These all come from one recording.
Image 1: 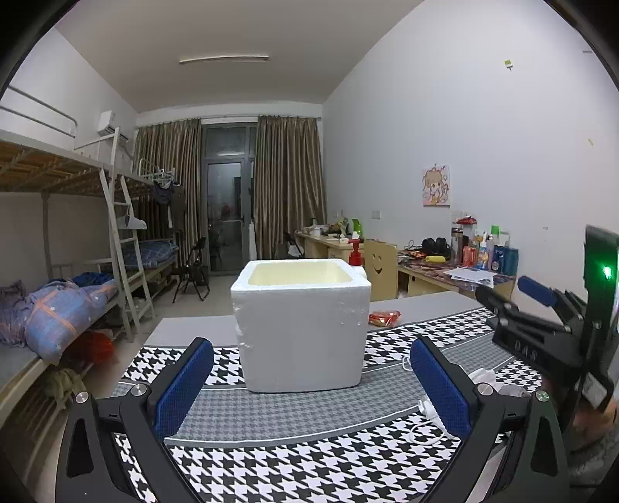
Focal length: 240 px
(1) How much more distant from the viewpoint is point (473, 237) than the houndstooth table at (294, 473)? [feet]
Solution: 3.4ft
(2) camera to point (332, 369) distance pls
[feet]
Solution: 1.0ft
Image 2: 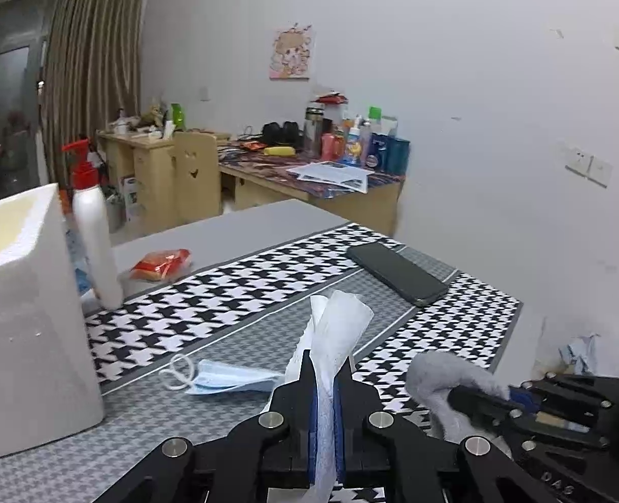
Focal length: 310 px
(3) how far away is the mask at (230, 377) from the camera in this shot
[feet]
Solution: 0.8ft
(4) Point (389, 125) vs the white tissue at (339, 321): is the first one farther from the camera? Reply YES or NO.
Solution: YES
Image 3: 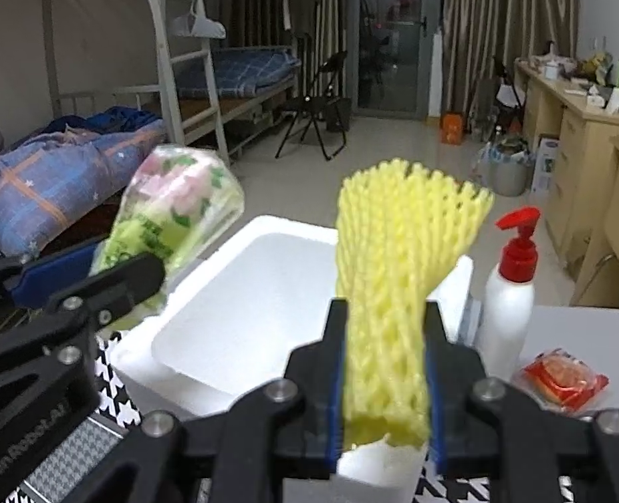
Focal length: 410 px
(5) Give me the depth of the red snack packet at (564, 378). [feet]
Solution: 1.1ft
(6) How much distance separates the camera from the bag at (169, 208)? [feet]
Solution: 0.5ft
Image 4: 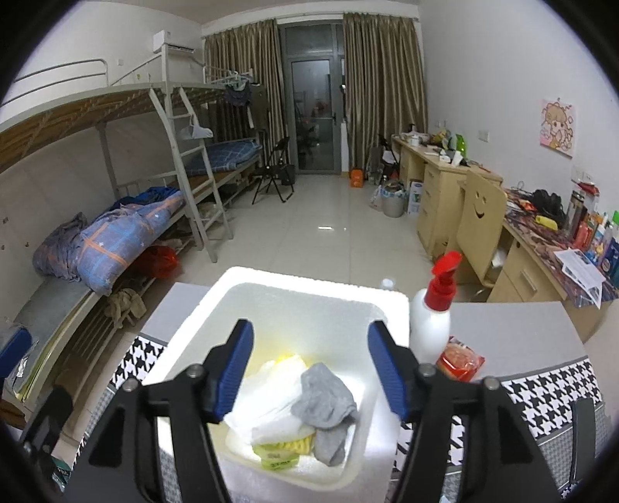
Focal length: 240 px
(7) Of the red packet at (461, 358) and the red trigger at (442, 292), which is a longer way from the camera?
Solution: the red packet
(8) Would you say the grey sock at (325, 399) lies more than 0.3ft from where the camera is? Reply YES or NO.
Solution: YES
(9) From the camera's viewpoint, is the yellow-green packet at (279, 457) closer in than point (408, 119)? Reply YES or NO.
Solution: YES
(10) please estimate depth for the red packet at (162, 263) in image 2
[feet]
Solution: 1.2ft
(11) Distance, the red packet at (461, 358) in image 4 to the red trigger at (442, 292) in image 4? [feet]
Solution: 0.5ft
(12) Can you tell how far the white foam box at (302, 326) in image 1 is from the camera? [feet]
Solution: 0.9ft
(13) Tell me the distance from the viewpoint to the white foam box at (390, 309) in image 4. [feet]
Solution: 0.6ft
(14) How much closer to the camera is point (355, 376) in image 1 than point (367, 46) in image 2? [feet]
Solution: 2.6ft
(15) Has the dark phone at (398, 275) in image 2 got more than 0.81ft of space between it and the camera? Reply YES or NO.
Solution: YES
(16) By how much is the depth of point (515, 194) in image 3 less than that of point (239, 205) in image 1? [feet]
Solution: 5.0ft
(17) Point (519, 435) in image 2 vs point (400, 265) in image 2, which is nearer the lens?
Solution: point (519, 435) in image 2
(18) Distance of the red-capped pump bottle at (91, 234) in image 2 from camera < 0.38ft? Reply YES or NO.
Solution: NO
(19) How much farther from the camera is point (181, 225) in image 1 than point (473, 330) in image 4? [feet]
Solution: 9.5ft
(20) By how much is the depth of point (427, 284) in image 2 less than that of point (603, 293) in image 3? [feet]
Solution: 2.7ft
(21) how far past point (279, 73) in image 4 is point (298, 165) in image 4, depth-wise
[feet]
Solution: 3.4ft
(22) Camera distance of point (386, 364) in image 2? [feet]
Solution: 1.0ft
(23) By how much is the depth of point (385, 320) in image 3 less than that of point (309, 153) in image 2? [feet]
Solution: 3.9ft
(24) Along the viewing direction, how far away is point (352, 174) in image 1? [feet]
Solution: 9.4ft
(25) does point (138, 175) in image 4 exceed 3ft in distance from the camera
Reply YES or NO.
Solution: YES
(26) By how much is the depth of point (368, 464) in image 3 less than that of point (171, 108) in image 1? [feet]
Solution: 9.0ft
